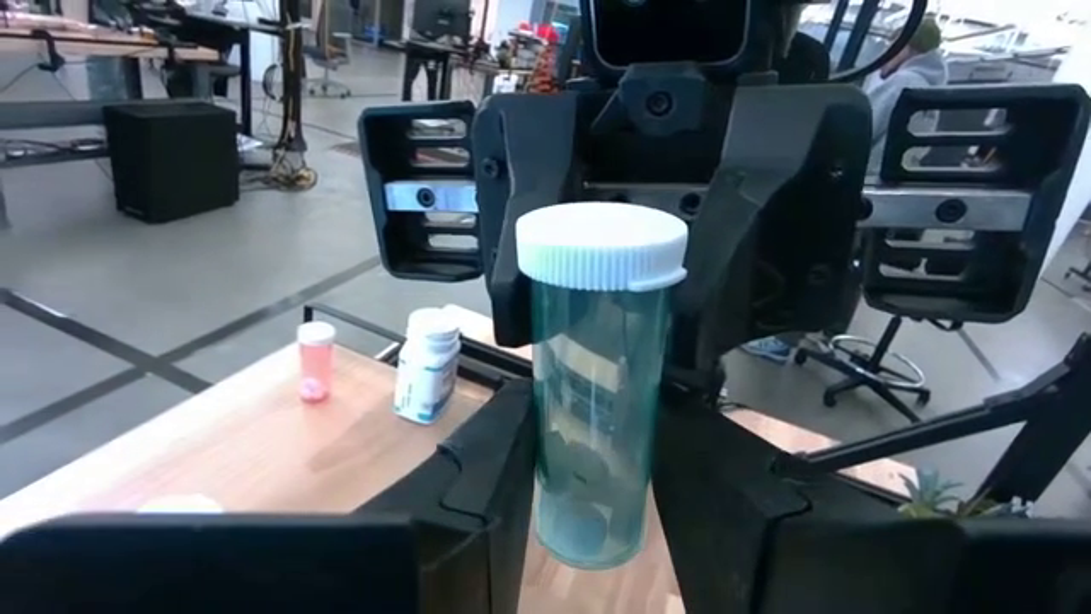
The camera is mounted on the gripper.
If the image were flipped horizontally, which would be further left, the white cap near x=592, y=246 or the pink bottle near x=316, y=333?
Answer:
the white cap
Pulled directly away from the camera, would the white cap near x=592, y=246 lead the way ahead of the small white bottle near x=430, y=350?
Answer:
no
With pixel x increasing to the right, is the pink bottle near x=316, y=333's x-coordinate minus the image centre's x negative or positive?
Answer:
negative
